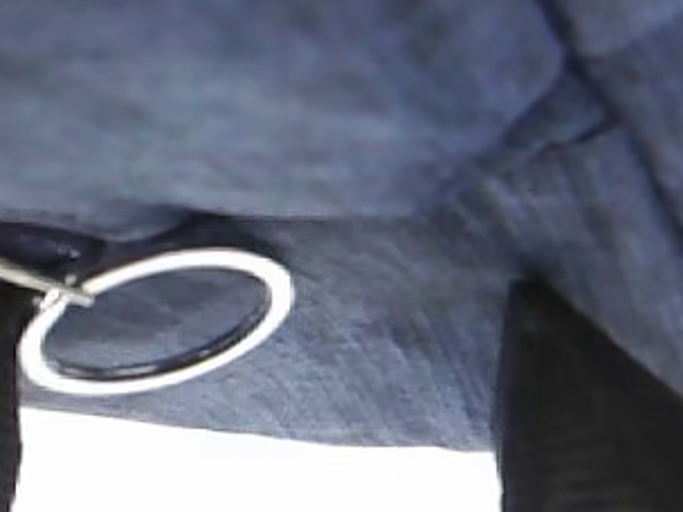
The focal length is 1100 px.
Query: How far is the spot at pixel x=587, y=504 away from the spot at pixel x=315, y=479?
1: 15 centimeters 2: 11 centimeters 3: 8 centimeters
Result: 2
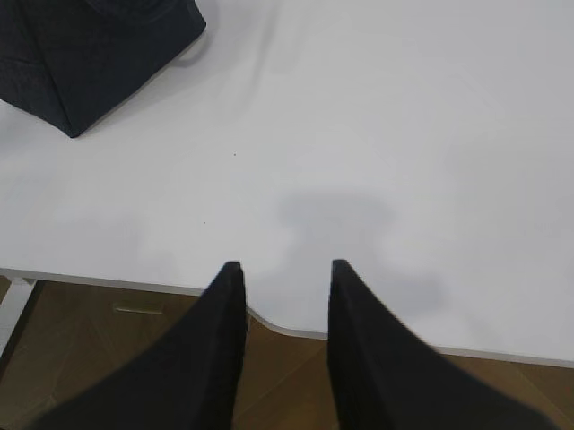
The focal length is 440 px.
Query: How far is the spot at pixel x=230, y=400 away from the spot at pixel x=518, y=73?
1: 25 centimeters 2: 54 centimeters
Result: 2
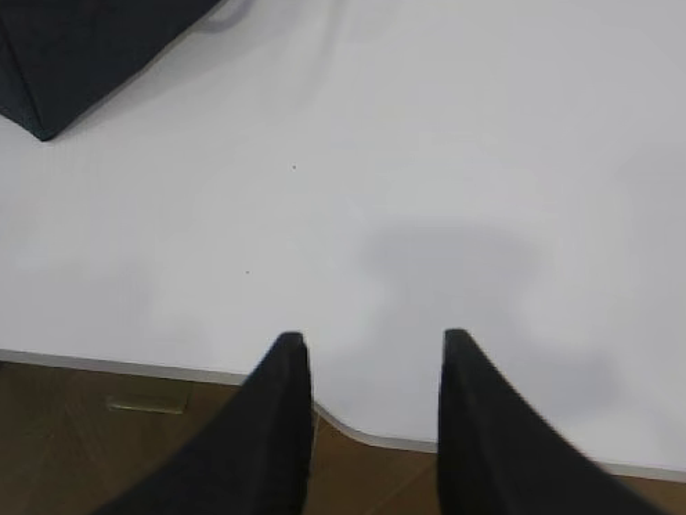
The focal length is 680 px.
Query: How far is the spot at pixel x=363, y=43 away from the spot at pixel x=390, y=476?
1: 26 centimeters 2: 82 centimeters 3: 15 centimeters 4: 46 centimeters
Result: 2
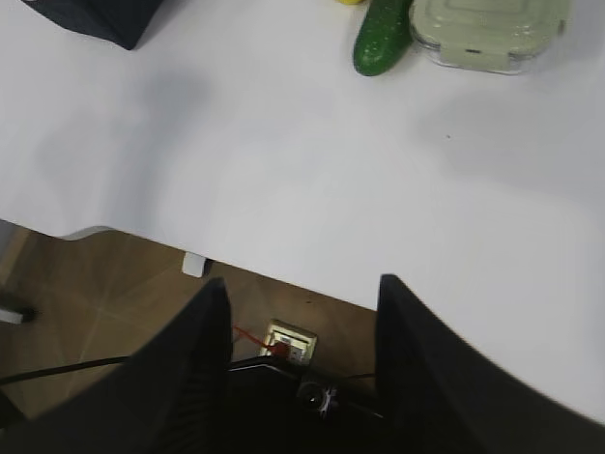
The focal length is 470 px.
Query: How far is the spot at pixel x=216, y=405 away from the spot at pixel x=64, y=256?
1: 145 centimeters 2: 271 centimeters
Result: 1
